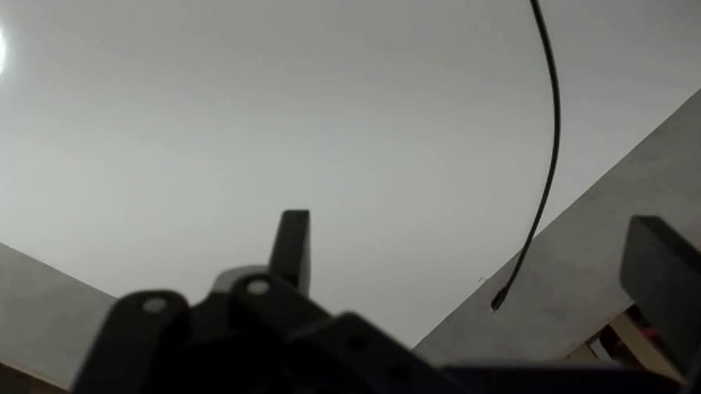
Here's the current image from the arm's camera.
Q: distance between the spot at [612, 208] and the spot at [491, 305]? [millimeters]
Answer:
About 146 mm, straight-line.
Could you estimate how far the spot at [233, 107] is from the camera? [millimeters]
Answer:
427 mm.
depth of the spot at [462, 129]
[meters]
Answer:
About 0.458 m.
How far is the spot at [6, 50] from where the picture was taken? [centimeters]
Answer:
39.0 cm, roughly.
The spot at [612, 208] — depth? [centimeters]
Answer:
Maybe 52.1 cm.
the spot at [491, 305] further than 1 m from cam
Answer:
no
